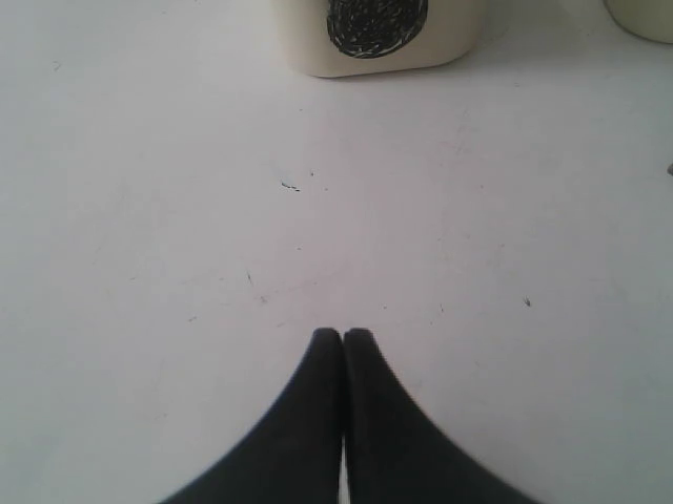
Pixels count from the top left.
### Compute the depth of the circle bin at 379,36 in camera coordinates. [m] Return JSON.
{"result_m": 0.333}

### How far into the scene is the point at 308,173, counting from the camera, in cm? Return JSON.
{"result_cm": 31.0}

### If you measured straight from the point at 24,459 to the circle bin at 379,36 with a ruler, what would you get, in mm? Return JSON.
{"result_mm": 292}

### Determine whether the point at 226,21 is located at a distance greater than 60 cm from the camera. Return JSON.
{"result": false}

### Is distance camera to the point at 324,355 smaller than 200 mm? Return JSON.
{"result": true}

